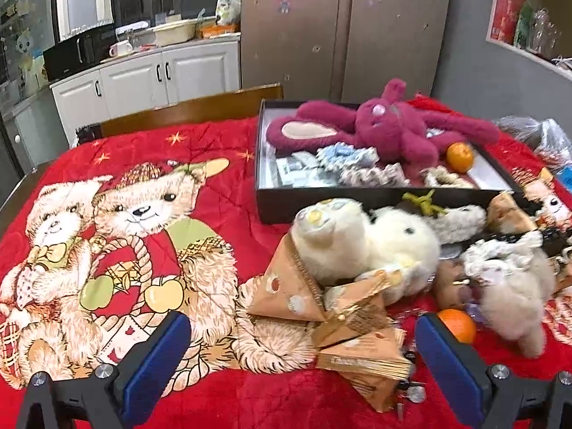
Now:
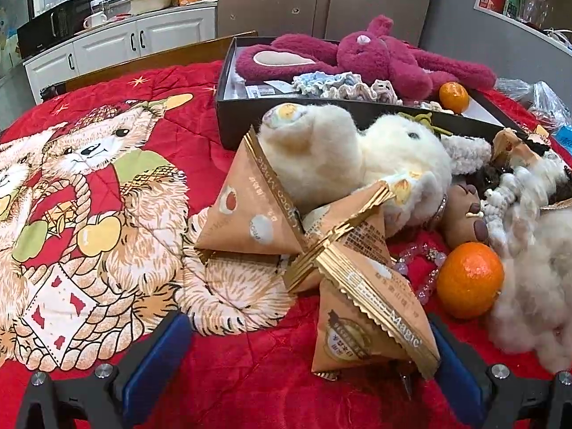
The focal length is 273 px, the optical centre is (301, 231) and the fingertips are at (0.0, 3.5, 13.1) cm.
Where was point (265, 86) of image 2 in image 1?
[293, 159]
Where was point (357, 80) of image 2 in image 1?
[372, 158]
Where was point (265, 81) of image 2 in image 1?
[293, 153]
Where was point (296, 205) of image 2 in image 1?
[320, 285]
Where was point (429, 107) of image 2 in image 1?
[434, 177]
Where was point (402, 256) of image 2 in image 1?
[397, 318]
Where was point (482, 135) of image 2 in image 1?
[479, 202]
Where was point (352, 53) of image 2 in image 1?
[368, 124]
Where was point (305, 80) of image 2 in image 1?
[328, 156]
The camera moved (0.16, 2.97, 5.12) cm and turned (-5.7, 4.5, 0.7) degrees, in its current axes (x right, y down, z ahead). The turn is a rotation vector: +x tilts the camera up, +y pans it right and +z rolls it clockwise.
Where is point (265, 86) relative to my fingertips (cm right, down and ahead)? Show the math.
In image 1: (293, 159)
Lens distortion: too large to triangulate
Depth by eye ≈ 22.8 cm
Right of the camera ≈ -3.4 cm
Down from the camera ≈ -13.6 cm
From the fingertips = (right, down, depth) - fingertips = (-3.4, -13.6, 22.8) - (0.0, 3.5, 13.1) = (-3.4, -17.1, 9.7) cm
If I closed now, would that point be between the fingertips? no
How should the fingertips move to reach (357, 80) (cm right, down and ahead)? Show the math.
In image 1: (372, 158)
Lens distortion: too large to triangulate
Depth by eye ≈ 20.5 cm
Right of the camera ≈ 4.8 cm
Down from the camera ≈ -13.0 cm
From the fingertips = (right, down, depth) - fingertips = (4.8, -13.0, 20.5) - (0.0, 3.5, 13.1) = (4.8, -16.5, 7.4) cm
If I closed now, would that point be between the fingertips? no
